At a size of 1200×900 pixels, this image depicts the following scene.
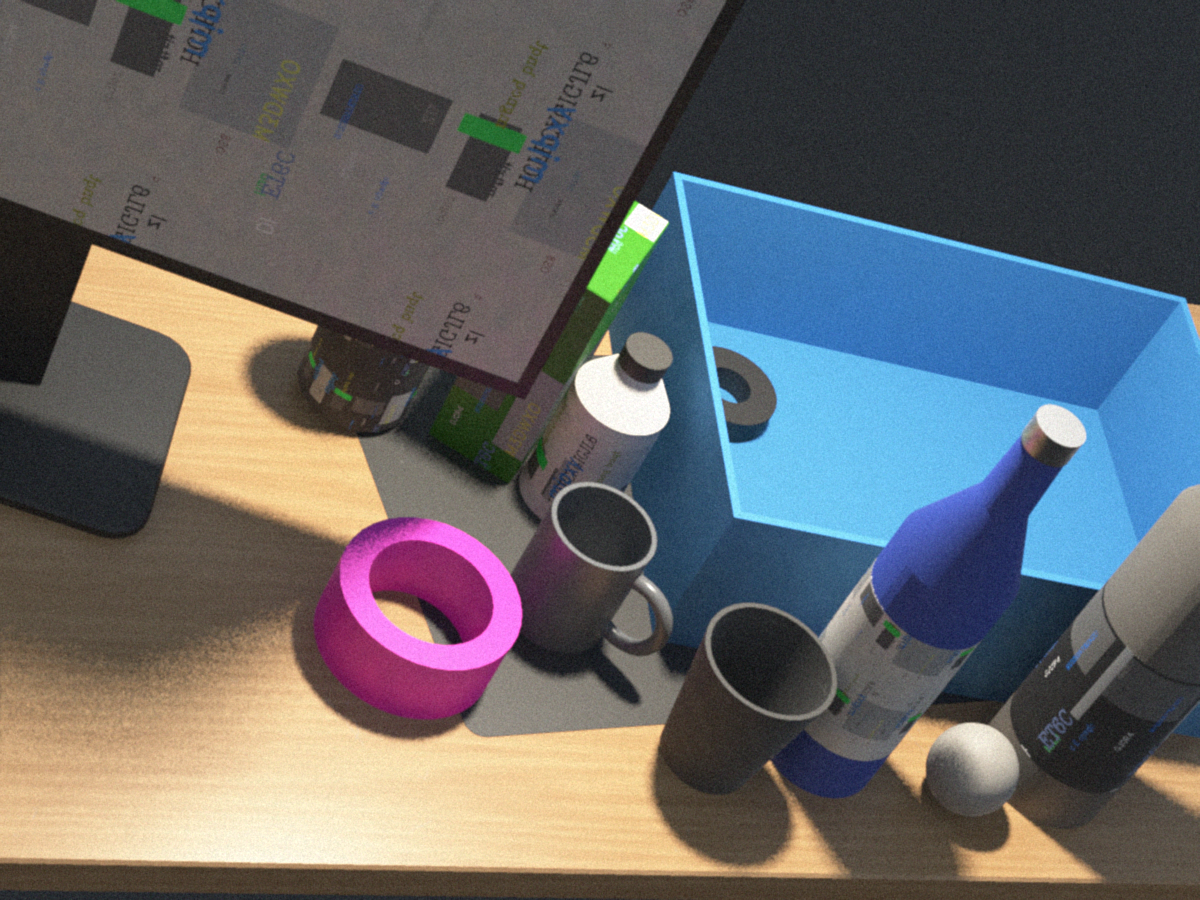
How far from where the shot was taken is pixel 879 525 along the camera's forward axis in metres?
1.78

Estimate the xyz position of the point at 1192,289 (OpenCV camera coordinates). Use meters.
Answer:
(0.810, -0.220, 3.634)

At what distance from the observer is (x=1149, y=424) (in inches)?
74.41

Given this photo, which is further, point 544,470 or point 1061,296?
point 1061,296

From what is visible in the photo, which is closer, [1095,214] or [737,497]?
[737,497]

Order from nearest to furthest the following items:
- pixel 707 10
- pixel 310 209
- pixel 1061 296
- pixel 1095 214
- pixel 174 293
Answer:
pixel 707 10 → pixel 310 209 → pixel 174 293 → pixel 1061 296 → pixel 1095 214

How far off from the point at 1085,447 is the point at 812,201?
1.53 metres

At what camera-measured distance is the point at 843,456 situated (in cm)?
181.1

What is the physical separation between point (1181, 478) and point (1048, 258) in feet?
5.71

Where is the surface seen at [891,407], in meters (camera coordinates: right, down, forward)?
(0.205, -0.030, 1.867)

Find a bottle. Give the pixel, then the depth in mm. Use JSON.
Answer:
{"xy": [601, 424], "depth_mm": 1599}

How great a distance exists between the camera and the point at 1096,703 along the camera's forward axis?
1585mm

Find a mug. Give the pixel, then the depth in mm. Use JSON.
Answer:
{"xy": [582, 586], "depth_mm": 1550}

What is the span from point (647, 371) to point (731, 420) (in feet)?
0.61

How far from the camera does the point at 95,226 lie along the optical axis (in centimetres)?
145.5

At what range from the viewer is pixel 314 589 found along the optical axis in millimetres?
1549

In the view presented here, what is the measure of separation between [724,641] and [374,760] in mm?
221

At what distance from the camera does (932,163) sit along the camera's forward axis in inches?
141.27

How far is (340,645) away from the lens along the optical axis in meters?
1.50
